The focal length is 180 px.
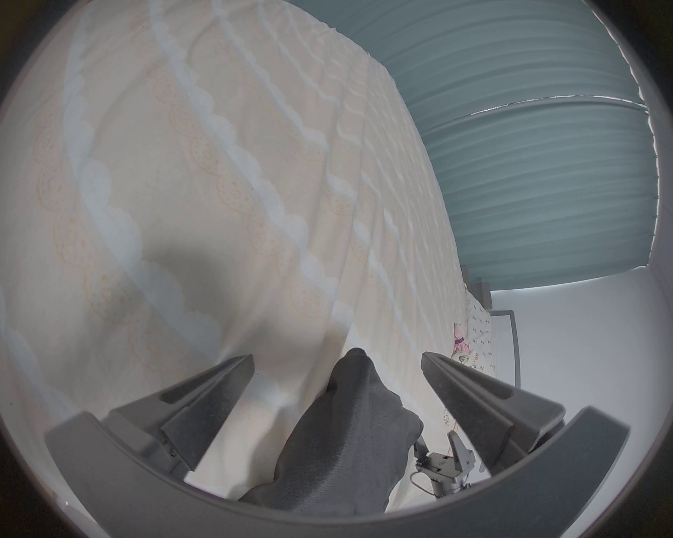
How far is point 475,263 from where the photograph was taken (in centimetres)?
152.2

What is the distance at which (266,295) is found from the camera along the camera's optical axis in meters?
0.094

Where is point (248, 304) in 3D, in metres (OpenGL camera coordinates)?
(-0.044, -0.018, -0.086)

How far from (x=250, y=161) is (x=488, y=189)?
64.99 inches

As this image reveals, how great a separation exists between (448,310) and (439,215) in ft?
1.237

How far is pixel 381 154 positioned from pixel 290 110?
185 millimetres

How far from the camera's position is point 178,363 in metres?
0.057

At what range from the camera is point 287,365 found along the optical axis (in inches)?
3.79

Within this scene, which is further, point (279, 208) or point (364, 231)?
point (364, 231)

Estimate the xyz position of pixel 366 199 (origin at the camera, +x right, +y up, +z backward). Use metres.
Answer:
(0.034, 0.076, -0.191)

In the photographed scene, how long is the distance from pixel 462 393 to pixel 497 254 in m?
1.941

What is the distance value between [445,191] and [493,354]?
135.3 cm

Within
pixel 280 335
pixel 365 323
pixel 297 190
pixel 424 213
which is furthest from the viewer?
pixel 424 213

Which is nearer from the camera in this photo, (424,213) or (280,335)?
(280,335)

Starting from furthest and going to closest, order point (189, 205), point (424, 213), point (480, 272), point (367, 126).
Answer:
point (480, 272)
point (424, 213)
point (367, 126)
point (189, 205)

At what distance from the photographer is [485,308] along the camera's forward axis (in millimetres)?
1382

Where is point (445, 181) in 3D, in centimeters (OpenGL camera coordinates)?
(86.0, 68.5, -120.7)

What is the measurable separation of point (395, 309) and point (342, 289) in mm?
113

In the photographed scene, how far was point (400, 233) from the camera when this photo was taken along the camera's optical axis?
260 millimetres

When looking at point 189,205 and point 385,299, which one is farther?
point 385,299

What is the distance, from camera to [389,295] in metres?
0.211

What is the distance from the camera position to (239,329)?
80 mm

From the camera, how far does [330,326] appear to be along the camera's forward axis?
0.127 meters
